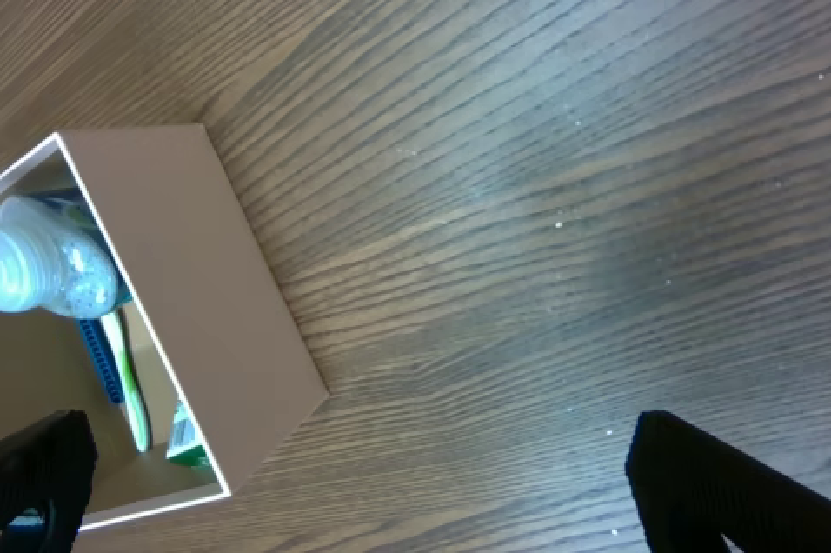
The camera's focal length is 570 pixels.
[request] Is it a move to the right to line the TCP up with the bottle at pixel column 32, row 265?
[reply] Nope.
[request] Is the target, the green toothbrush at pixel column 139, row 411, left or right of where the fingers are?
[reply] Left.
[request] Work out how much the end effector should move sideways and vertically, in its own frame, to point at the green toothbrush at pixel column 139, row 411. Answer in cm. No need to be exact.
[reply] Left by 16 cm, down by 21 cm.
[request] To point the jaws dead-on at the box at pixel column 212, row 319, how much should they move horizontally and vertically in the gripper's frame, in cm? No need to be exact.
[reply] Left by 7 cm, down by 9 cm.
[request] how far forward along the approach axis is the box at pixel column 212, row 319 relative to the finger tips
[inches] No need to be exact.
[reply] 7 in.
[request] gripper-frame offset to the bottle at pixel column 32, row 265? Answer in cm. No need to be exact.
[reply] Left by 15 cm, down by 5 cm, forward by 15 cm.
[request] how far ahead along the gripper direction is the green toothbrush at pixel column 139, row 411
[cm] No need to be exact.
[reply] 25 cm.
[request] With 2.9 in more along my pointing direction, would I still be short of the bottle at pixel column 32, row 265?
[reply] Yep.
